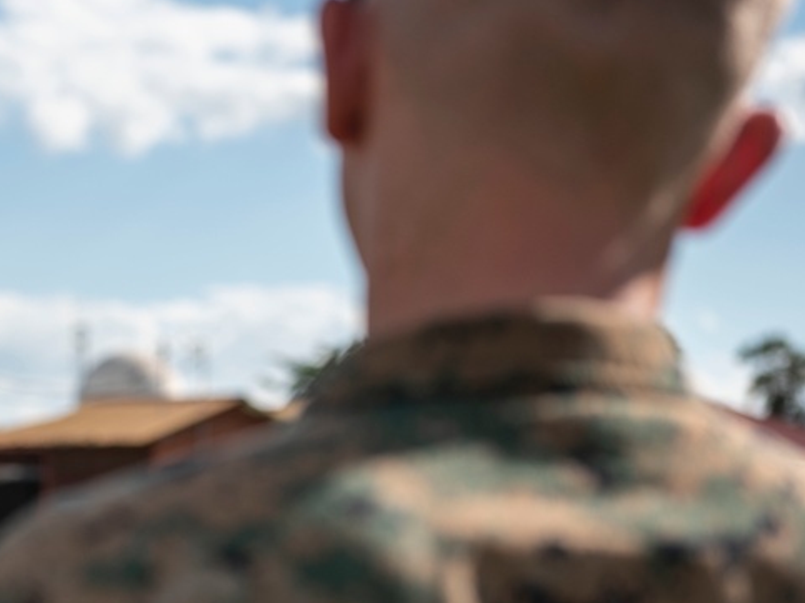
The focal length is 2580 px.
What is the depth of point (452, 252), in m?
1.140
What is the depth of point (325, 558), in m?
1.087
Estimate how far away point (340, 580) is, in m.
1.084
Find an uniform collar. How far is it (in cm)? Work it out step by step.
Position in the image: (510, 357)
Edge pixels: (320, 387), (674, 343)
Span in the image = √((674 - 320)² + (387 - 343)²) = 357 px
Physical span ≈ 15.7 cm
Depth = focal length · physical span / span in the image = 2580 · 15.7 / 357 = 113.5 cm
